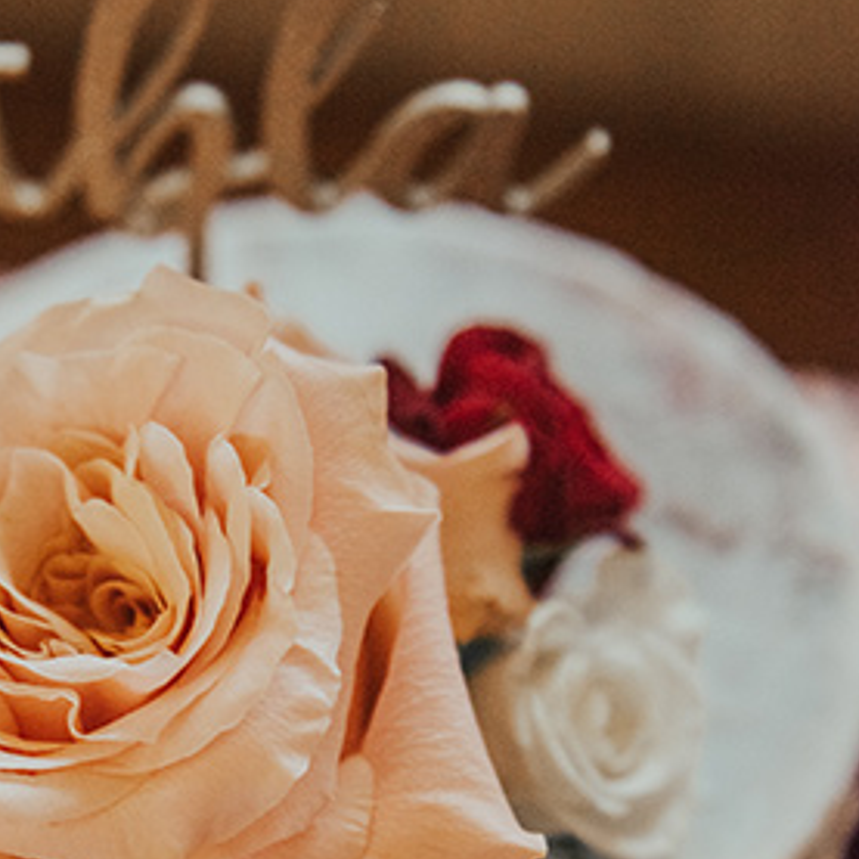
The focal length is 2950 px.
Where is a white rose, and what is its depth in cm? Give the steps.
Position in the image: (600, 708)
Edges: (593, 848), (606, 547)
Span in pixels = sqrt((606 - 593)^2 + (848 - 547)^2) = 301 px
Physical span: about 4.0 cm
Distance from the camera = focal length * physical span / span in pixels = 2950 * 4.0 / 301 = 39.2 cm
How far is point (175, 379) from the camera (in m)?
0.339
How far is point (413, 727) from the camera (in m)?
0.336
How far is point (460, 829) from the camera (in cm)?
32.7
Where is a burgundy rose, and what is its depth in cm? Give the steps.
Position in the image: (550, 423)
Edges: (389, 358), (624, 528)
Span in pixels = sqrt((624 - 389)^2 + (528 - 358)^2) = 290 px
Physical span: about 3.8 cm
Distance from the camera = focal length * physical span / span in pixels = 2950 * 3.8 / 290 = 38.7 cm
